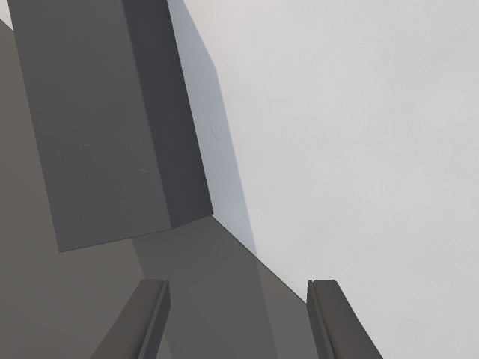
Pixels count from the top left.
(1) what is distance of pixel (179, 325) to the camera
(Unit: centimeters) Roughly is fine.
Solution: The z-distance from the camera to pixel (179, 325) is 21 centimeters.
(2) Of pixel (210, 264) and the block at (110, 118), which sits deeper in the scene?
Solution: Checking pixel (210, 264) against the block at (110, 118), the farther from the camera turns out to be pixel (210, 264).
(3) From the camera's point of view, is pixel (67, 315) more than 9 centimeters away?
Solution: yes
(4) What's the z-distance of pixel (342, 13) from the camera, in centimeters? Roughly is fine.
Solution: The camera is separated from pixel (342, 13) by 19 centimeters.
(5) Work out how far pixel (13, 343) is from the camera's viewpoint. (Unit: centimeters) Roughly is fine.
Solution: In this image, the depth of pixel (13, 343) is roughly 24 centimeters.
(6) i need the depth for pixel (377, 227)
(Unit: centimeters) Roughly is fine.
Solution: Relative to the camera, pixel (377, 227) sits at a depth of 19 centimeters.
